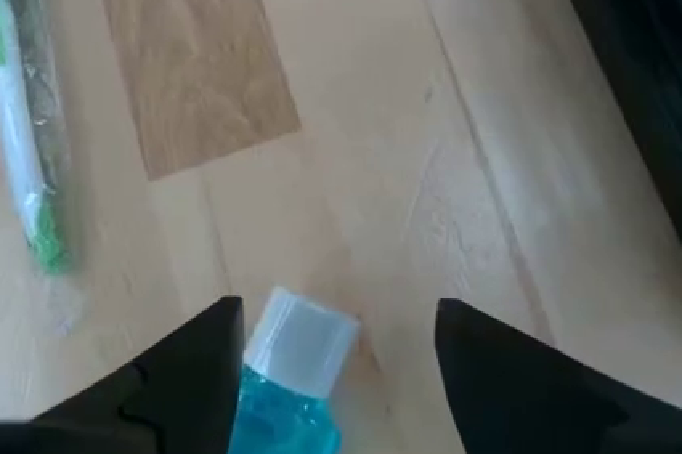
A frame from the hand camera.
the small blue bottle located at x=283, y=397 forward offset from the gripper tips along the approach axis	8 mm
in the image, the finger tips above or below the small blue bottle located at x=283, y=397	above
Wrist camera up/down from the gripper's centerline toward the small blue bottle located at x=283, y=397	down
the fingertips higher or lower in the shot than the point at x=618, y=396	higher
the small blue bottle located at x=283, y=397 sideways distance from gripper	12 mm left
